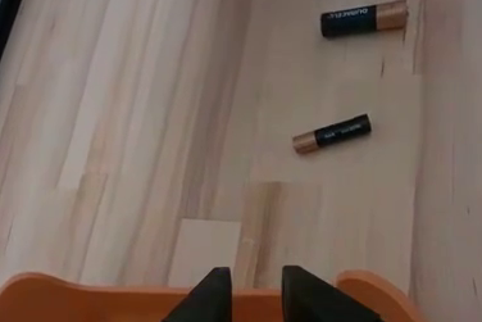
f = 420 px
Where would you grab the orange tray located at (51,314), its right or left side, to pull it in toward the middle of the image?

right

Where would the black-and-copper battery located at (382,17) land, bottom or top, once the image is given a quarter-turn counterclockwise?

top

